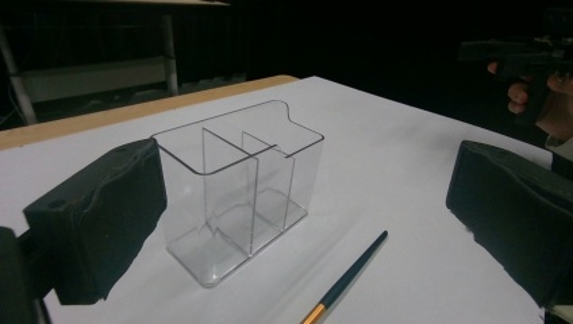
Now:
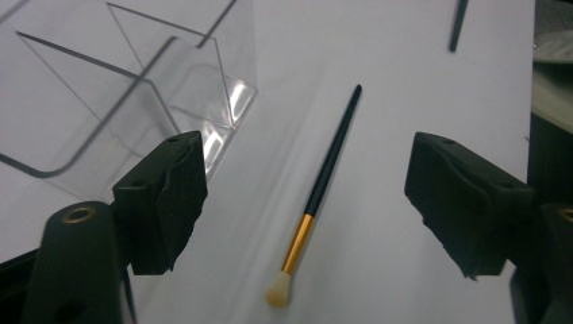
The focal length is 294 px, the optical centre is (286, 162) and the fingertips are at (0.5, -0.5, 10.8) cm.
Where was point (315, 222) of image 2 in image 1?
[327, 315]
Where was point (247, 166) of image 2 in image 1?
[284, 259]
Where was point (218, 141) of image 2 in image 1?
[269, 235]
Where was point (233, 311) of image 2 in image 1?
out of view
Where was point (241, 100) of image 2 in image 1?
[294, 216]
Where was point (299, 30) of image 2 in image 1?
[349, 187]
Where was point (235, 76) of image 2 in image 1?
[296, 200]
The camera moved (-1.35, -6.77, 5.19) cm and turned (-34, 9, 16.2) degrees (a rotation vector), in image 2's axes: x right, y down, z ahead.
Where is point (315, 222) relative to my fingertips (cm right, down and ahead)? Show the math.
Same point in image 1: (327, 315)
Lens distortion: small
With the camera's turn undone = (327, 315) rotated by (34, -9, -16.2) degrees = (291, 121)
Shift in y = 121 − 222 = -101 px
Pixels from centre = 121 − 162 = -41 px
Depth = (focal length × move down − pixels from centre × move ahead) / shift = (294 × (-6.77) − (-41) × 5.19) / (-101) = (-1990.38 − (-212.79)) / (-101) = -1777.59 / (-101) = 17.6 cm
Right of the camera = (x − centre x) × depth / focal length = (315 − 286) × 17.6 / 294 = 1.7 cm
Down from the camera = (y − centre y) × depth / focal length = (222 − 162) × 17.6 / 294 = 3.6 cm
From the fingertips = (right, down, depth) − fingertips = (1.7, 3.6, 17.6) − (0.5, -0.5, 10.8) = (1.2, 4.1, 6.8) cm
Would the fingertips close on that exact spot? no
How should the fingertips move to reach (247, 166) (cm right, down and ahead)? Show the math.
Same point in image 1: (284, 259)
Lens distortion: small
With the camera's turn undone = (284, 259) rotated by (34, -9, -16.2) degrees = (239, 85)
Shift in y = 85 − 166 = -81 px
Pixels from centre = 85 − 162 = -77 px
Depth = (focal length × move down − pixels from centre × move ahead) / shift = (294 × (-6.77) − (-77) × 5.19) / (-81) = (-1990.38 − (-399.63)) / (-81) = -1590.75 / (-81) = 19.6 cm
Right of the camera = (x − centre x) × depth / focal length = (247 − 286) × 19.6 / 294 = -2.6 cm
Down from the camera = (y − centre y) × depth / focal length = (166 − 162) × 19.6 / 294 = 0.3 cm
From the fingertips = (right, down, depth) − fingertips = (-2.6, 0.3, 19.6) − (0.5, -0.5, 10.8) = (-3.1, 0.8, 8.8) cm
Would the fingertips close on that exact spot? no
